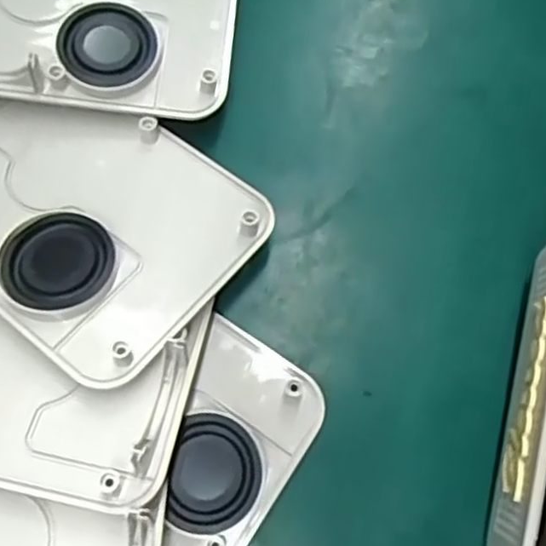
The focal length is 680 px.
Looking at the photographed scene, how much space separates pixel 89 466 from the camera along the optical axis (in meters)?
0.221

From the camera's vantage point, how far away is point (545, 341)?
227 millimetres

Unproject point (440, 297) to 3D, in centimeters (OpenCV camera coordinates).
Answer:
(6.6, 1.0, 27.0)

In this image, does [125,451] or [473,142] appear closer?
[125,451]

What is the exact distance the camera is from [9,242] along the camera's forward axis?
0.239m

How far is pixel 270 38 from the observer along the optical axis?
0.298 metres

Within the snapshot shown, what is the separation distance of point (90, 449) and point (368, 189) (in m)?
0.149

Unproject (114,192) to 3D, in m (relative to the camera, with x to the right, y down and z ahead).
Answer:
(-0.063, -0.032, 0.268)

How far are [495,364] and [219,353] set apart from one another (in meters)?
0.105

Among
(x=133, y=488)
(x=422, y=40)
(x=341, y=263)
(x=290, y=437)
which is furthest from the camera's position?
(x=422, y=40)

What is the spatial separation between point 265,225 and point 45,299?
85mm

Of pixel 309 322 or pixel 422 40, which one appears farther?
pixel 422 40

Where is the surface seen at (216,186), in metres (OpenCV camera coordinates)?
(-0.022, -0.034, 0.265)

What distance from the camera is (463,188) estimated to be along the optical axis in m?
0.281

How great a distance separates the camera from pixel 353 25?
1.017ft

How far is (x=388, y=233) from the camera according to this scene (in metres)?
0.278

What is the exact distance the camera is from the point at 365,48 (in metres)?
0.307

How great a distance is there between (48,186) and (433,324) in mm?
163

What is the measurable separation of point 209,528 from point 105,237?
0.355 feet

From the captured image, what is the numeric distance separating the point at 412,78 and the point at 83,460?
0.689 ft

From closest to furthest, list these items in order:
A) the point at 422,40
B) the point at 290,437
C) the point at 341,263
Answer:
the point at 290,437 < the point at 341,263 < the point at 422,40

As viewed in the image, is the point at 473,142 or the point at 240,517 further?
the point at 473,142

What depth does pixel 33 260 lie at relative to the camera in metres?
0.237
